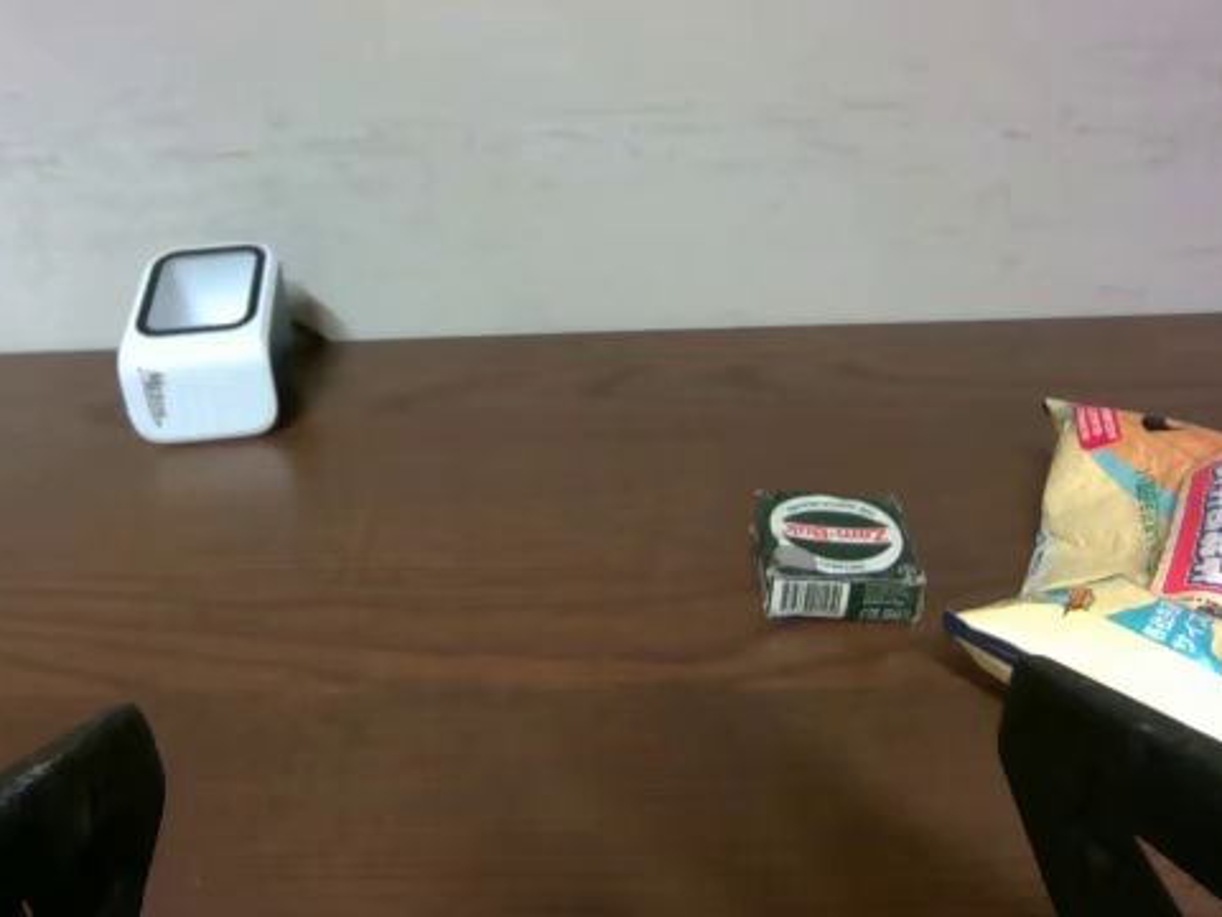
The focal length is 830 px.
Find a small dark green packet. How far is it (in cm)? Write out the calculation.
Position in the image: (836, 561)
Opposite edges: (756, 553), (914, 558)
Size in pixels = √((914 − 756)² + (558 − 553)²) = 158 px
True size ≈ 6.4 cm
Depth = focal length × true size / size in pixels = 830 × 6.4 / 158 = 33.6 cm
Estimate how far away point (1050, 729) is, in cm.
8.4
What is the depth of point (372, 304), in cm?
59.7
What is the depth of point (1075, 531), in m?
0.360
